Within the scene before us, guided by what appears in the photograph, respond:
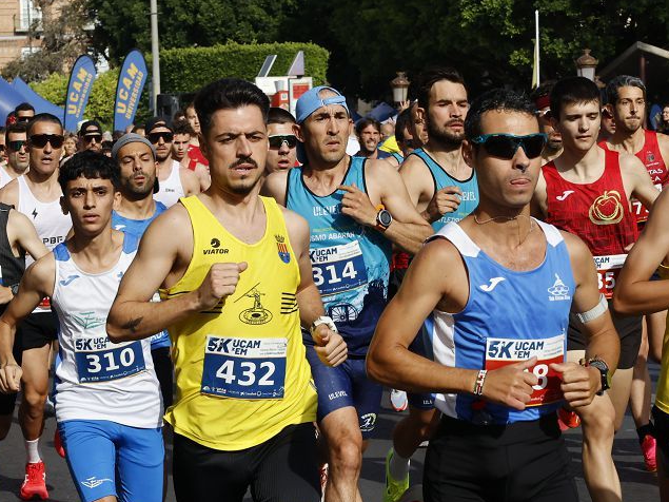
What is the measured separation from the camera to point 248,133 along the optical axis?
16.7 feet

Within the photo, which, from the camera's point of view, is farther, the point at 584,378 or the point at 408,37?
the point at 408,37

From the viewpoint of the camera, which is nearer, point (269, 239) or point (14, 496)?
point (269, 239)

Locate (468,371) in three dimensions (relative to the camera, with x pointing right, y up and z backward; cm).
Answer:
(36, -33, -418)

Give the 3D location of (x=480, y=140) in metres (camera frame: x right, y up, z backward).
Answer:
(0.42, 0.31, -4.39)

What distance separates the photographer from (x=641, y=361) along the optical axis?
872 centimetres

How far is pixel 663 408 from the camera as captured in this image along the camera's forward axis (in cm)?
532

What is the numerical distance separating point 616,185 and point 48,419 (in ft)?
18.1

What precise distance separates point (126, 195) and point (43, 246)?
0.57 m

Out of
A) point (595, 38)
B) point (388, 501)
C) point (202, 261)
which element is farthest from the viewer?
point (595, 38)

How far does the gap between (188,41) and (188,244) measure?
2437 inches

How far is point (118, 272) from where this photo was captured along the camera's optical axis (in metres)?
6.49

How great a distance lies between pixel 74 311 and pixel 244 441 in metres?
1.62

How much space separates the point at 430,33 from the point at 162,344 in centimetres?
4200

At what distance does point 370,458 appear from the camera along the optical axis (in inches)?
369

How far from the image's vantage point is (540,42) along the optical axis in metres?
46.0

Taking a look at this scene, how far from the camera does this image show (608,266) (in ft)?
24.3

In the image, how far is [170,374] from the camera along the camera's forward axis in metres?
7.44

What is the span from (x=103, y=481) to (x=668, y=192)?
2326 mm

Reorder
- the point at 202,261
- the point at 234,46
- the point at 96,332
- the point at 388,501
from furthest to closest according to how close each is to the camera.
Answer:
the point at 234,46, the point at 388,501, the point at 96,332, the point at 202,261

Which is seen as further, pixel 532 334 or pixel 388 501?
pixel 388 501

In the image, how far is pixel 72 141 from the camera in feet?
56.4

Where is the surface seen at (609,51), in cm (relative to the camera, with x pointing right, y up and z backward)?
(823, 598, -4620)
